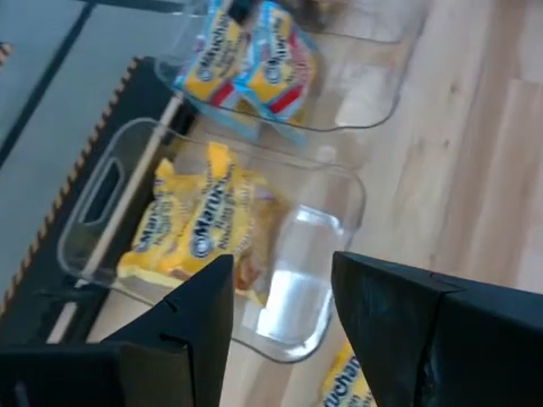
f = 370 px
Which of the spot at pixel (442, 62) and the spot at pixel (40, 37) is the camera farther from?
1. the spot at pixel (40, 37)
2. the spot at pixel (442, 62)
Answer: 1
What's the camera depth reading for the spot at pixel (216, 154)?
1. 61.0 cm
2. 35.5 cm
3. 20.7 cm
4. 104.9 cm
Answer: 2
Tell me how far it is between the spot at pixel (194, 323) and the spot at pixel (216, 154).
1. 6.9 cm
2. 14.5 cm
3. 30.3 cm
Answer: 3
Along the viewing direction, how far away is the spot at pixel (247, 341)?
1. 18.1 cm
2. 38.0 cm
Answer: 2
How far is the spot at pixel (40, 37) located from the spot at pixel (247, 341)?
1. 231.7 cm
2. 112.2 cm
Answer: 1
How much distance separates the camera from the spot at pixel (371, 156)?
1. 79.7 cm
2. 43.8 cm
Answer: 2
Who is nearer to the camera, the spot at pixel (194, 323) or the spot at pixel (252, 65)?
1. the spot at pixel (252, 65)
2. the spot at pixel (194, 323)
Answer: 2
